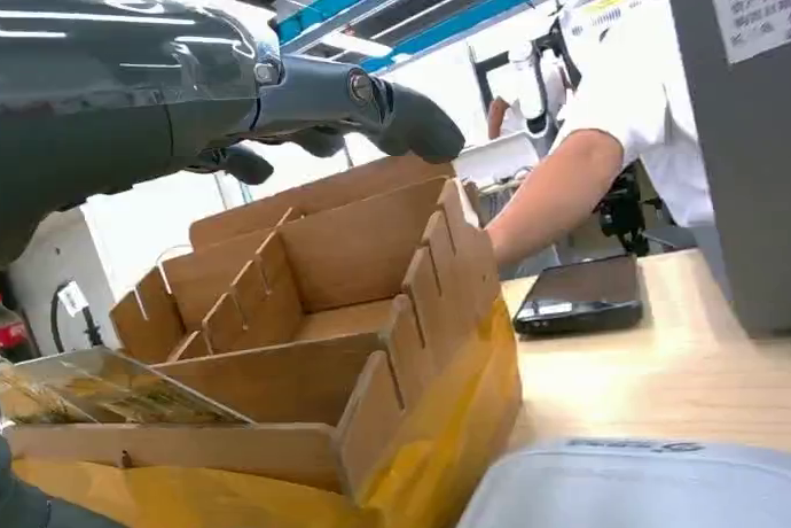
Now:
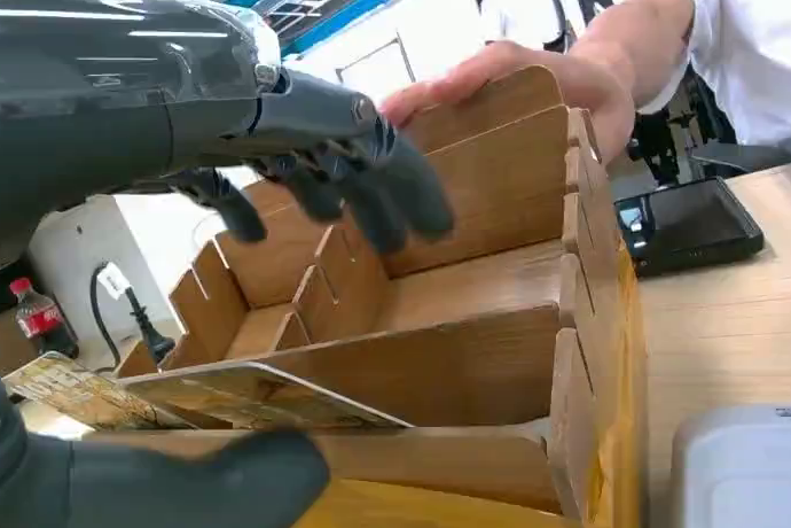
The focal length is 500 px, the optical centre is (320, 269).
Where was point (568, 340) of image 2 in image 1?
[375, 359]
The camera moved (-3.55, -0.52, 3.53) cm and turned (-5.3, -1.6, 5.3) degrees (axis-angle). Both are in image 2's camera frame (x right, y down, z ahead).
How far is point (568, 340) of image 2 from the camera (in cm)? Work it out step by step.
Match in image 1: (375, 359)
Lens distortion: small
With the camera's turn undone = (375, 359) rotated by (5.3, 1.6, -5.3) degrees = (394, 306)
Shift in x = 394 - 568 = -174 px
Pixels from centre = 394 - 320 = 74 px
Depth = (focal length × move right - pixels from centre × move ahead) / shift = (500 × (-3.55) - 74 × 3.53) / (-174) = (-1775 - 261.22) / (-174) = -2036.22 / (-174) = 11.7 cm
